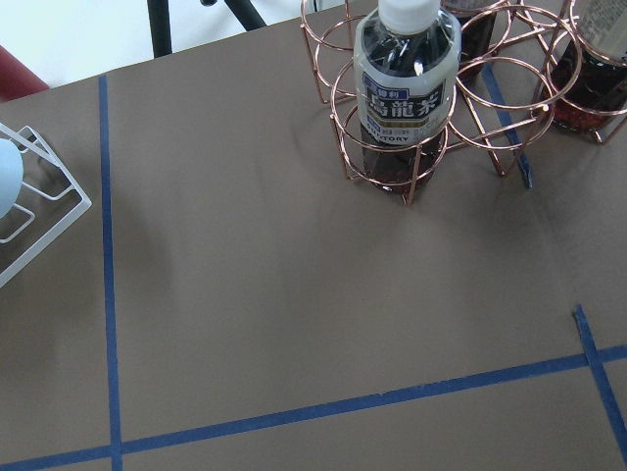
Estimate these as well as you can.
sensor-to-spot at pixel [479, 222] distance: 399 mm
the spot at pixel [208, 148] depth (from camera): 470 mm
camera-to-spot at pixel [72, 274] distance: 454 mm
measured depth of the spot at pixel [374, 451]: 361 mm
the spot at pixel [221, 282] depth value: 425 mm
the spot at pixel [458, 367] depth (from camera): 368 mm
real distance the spot at pixel [479, 222] to the spot at pixel [72, 274]: 393 mm
